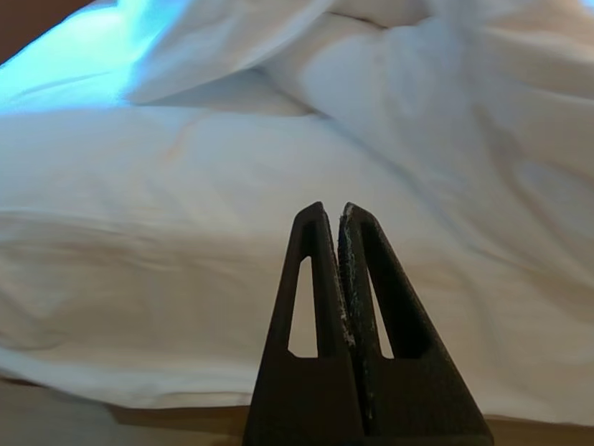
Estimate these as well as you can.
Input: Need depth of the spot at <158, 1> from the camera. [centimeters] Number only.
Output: 55.7
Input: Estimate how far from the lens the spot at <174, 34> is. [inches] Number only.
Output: 21.1
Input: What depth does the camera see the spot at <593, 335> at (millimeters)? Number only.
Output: 442
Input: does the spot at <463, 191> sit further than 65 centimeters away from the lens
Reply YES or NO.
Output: NO
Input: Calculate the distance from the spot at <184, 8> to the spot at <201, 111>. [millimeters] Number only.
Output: 112
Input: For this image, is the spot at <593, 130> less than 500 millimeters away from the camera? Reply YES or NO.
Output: YES
